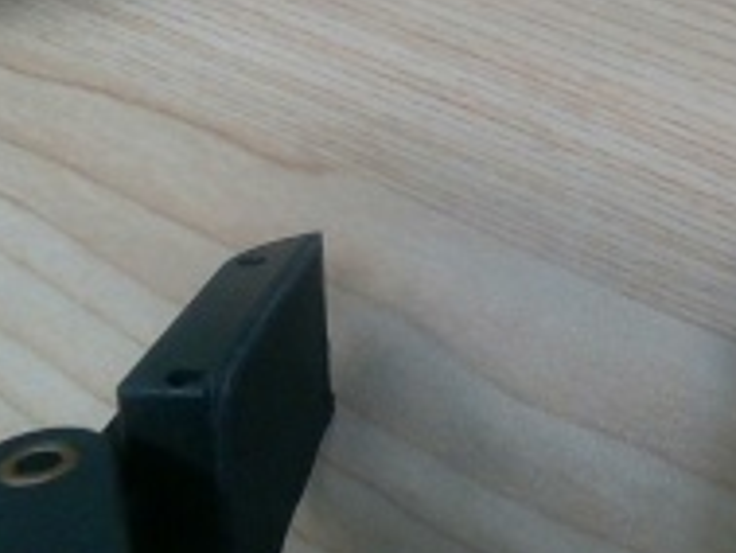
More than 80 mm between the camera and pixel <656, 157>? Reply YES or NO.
YES
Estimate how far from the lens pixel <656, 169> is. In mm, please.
119 mm
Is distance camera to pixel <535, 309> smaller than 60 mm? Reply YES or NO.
NO
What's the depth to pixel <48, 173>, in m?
0.132 m
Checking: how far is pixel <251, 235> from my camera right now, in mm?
123 mm
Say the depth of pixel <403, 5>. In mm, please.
141 mm
